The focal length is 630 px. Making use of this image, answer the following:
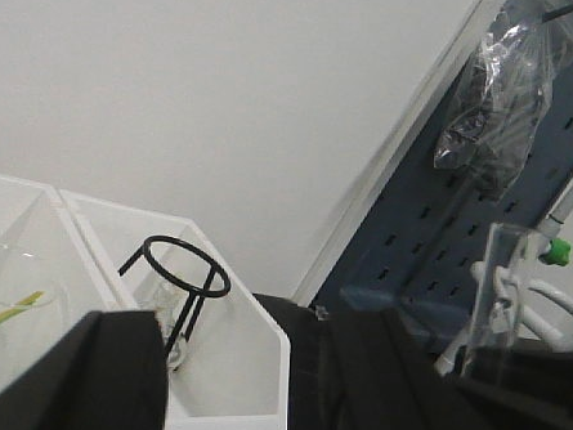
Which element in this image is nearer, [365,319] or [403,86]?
[365,319]

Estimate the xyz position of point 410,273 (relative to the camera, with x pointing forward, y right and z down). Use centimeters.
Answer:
(102.2, 19.3, 9.3)

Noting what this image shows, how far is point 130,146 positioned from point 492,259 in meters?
0.45

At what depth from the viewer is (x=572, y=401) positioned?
250mm

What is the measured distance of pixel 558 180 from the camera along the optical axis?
1.11 metres

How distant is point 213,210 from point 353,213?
228mm

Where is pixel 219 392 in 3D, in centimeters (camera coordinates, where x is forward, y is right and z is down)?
(55.5, -5.9, 15.5)

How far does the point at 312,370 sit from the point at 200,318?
241mm

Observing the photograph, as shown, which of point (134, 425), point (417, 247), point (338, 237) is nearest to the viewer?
point (134, 425)

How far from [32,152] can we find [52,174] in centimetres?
3.3

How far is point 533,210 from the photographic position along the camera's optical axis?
3.677 ft

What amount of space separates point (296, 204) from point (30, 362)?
45.9cm

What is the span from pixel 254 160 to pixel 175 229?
15.7 centimetres

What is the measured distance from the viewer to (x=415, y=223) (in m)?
0.96

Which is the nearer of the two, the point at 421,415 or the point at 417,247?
the point at 421,415

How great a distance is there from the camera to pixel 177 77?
63.6 centimetres

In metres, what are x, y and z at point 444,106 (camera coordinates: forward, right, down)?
(0.849, 0.207, -0.143)

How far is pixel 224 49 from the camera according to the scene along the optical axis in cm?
64.9

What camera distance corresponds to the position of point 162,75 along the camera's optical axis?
0.63 metres

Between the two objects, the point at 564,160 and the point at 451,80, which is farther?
the point at 564,160

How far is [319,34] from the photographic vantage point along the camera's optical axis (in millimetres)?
708

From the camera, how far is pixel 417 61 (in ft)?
2.68

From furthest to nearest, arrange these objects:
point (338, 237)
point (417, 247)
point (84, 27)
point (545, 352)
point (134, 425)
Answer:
1. point (417, 247)
2. point (338, 237)
3. point (84, 27)
4. point (545, 352)
5. point (134, 425)
